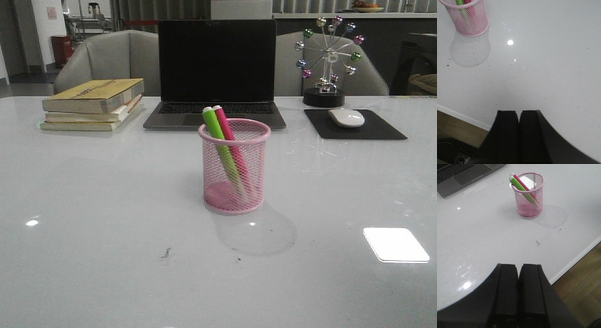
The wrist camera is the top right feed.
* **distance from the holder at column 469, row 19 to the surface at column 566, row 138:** 304 mm.
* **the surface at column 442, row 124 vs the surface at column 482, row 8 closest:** The surface at column 482, row 8.
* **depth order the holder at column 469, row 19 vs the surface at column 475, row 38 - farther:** The surface at column 475, row 38.
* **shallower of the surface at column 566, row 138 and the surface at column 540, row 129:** The surface at column 540, row 129.
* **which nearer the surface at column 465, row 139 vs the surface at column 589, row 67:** The surface at column 589, row 67.
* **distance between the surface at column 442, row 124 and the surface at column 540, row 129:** 1136 mm.
